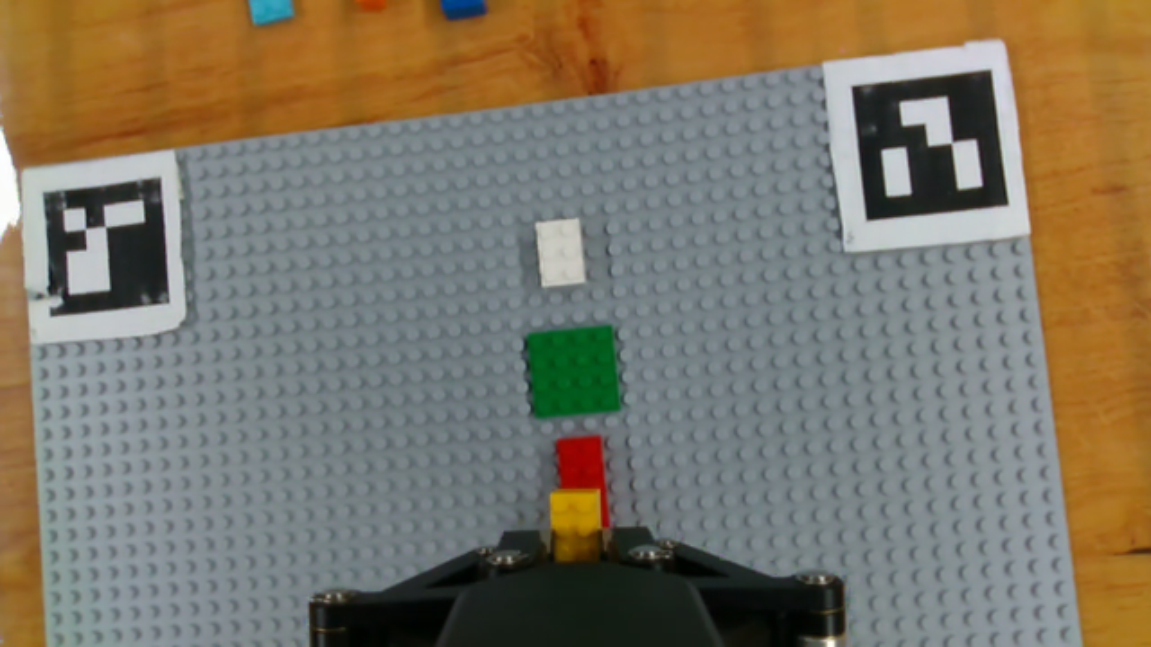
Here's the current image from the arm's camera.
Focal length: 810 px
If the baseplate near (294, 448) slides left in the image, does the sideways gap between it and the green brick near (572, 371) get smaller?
no
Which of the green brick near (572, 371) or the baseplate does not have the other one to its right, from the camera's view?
the green brick
